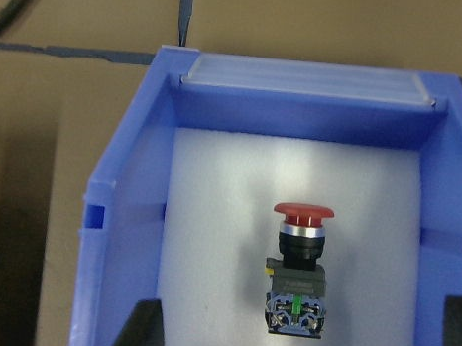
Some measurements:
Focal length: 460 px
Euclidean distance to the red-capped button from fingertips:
122 millimeters
